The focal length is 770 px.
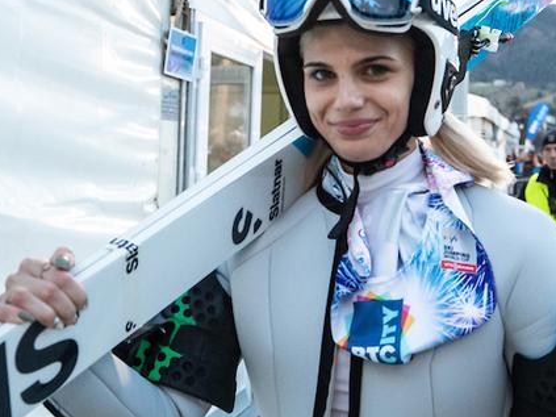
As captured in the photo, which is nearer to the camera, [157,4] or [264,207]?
[264,207]

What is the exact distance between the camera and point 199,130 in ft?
14.8

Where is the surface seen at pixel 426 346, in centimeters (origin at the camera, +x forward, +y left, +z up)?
(136, -26, -25)

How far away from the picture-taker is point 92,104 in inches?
135

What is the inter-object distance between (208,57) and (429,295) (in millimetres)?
3340

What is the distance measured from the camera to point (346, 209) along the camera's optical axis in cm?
156

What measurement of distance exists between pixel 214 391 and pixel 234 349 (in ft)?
0.34

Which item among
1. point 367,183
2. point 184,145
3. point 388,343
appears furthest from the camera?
point 184,145

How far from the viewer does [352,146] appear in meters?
1.54

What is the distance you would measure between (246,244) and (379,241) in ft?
0.94

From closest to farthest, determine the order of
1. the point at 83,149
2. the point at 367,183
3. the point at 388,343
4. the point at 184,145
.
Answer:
the point at 388,343 < the point at 367,183 < the point at 83,149 < the point at 184,145

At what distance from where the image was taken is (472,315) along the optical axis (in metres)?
1.39

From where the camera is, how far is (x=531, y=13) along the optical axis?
251cm

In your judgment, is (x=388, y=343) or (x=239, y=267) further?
(x=239, y=267)

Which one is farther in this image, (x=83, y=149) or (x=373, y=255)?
(x=83, y=149)

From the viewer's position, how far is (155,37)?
3975 mm

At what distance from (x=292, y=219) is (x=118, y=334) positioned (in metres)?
0.47

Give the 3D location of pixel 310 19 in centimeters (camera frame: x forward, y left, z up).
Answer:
(150, -6, 36)

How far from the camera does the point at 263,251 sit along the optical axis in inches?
64.2

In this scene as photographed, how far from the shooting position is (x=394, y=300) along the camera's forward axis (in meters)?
1.42

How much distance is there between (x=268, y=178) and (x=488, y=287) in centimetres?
52

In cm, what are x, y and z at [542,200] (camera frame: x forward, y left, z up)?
(691, -235, 6)

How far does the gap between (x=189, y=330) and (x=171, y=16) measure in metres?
2.90
